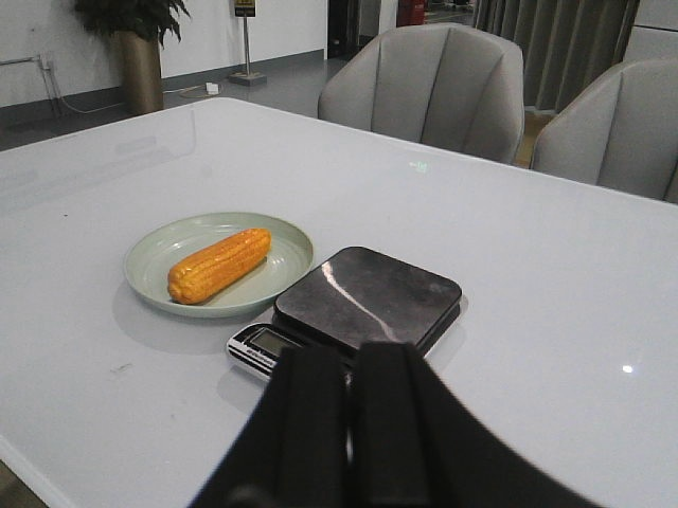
How far is the spot at (71, 457) from me, looking through this camera (centimeters)? Use a full sentence. Relative to the camera, the spot at (71, 457) sits at a depth of 36.8 cm.
The spot at (293, 405): less than 20 cm from camera? yes
What is the depth value of the spot at (605, 452) (centimeters)? Use a full sentence. The distance between the lens and the spot at (605, 452) is 38.8 cm.
hey which is further back, the spot at (630, 333) or the spot at (522, 399)
Use a full sentence. Ranking the spot at (630, 333) and the spot at (522, 399) by depth, the farther comes out as the spot at (630, 333).
Checking: how far is the spot at (84, 352) from my camera right now (centimeters)? Use a full sentence. The spot at (84, 352) lies at roughly 46.0 cm from the camera.
So how far away from us is the spot at (627, 295) in this picture (centimeters)? Use a full sentence. The camera is separated from the spot at (627, 295) by 56.5 cm.
